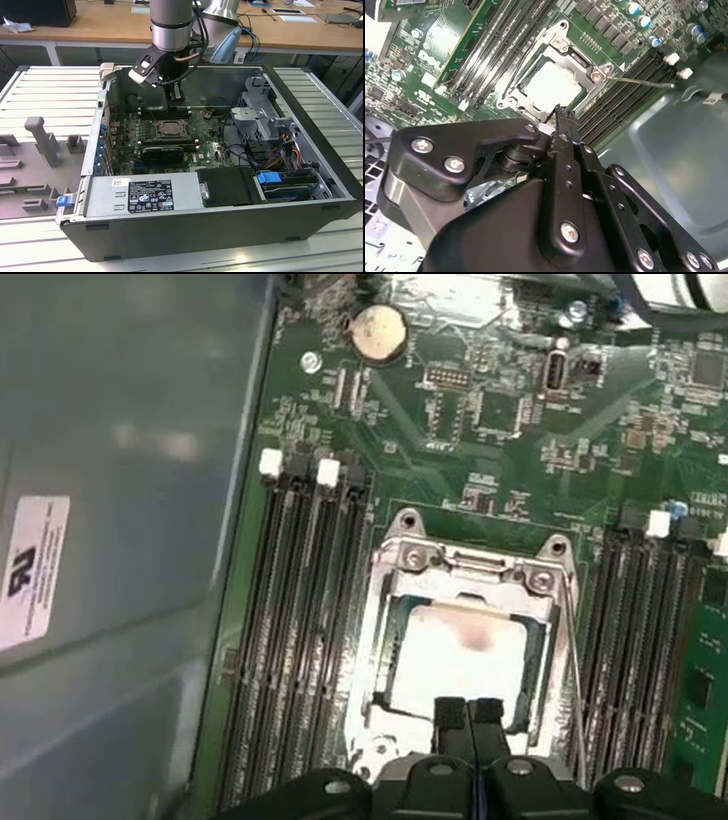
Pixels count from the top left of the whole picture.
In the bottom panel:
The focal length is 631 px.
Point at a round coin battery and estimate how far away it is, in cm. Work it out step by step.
Location: (377, 332)
Edge pixels: (359, 352), (399, 313)
Apparent span = √((399 − 359)² + (352 − 313)²) = 56 px
True span ≈ 2.1 cm
Depth = focal length × true span / apparent span = 631 × 2.1 / 56 = 23.7 cm
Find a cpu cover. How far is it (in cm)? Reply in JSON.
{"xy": [469, 566], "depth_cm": 22.5}
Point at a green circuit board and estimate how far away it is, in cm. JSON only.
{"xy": [564, 438], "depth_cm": 23.2}
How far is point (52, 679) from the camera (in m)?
0.138
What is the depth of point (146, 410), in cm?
15.8
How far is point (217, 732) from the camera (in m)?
0.230
